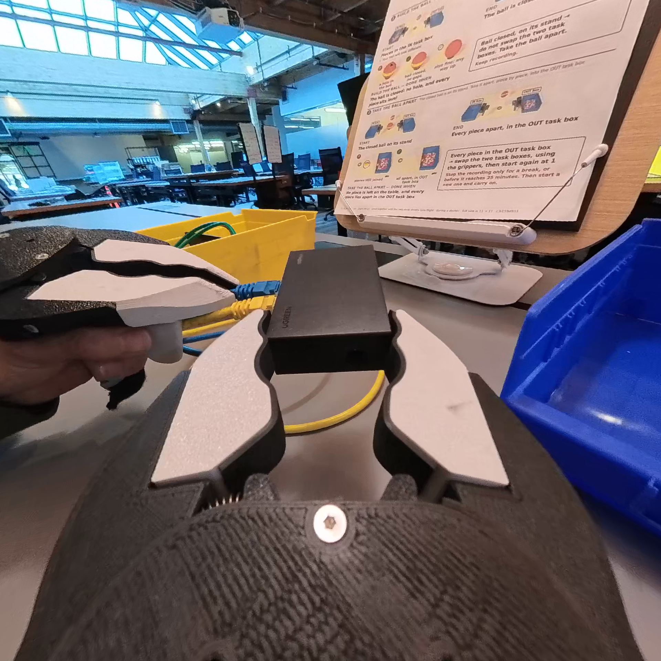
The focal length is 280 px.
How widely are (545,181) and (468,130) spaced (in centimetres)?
10.6

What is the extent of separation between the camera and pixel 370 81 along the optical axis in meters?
0.399

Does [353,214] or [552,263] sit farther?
[552,263]

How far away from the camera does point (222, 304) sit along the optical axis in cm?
15.8

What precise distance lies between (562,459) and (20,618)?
0.284 metres

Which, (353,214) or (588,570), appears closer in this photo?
(588,570)

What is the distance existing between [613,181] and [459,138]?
0.156m

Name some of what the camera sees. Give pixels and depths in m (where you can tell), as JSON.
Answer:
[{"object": "yellow bin", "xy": [250, 236], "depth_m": 0.390}, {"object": "switch", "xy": [331, 296], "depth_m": 0.131}, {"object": "yellow plug", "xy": [250, 305]}, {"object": "green cord", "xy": [203, 230]}]

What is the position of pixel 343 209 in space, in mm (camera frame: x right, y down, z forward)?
(19, -177, 405)

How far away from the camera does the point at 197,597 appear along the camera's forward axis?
42 mm

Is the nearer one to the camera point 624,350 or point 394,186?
point 624,350

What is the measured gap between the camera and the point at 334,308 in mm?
124

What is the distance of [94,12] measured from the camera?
4.447 m

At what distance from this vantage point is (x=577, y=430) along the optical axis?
141mm

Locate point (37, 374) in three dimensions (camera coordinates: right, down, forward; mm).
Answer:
(-177, 26, 168)

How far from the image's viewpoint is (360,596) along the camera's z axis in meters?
0.042

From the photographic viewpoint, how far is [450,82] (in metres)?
0.331

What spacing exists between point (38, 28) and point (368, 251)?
7.917 metres
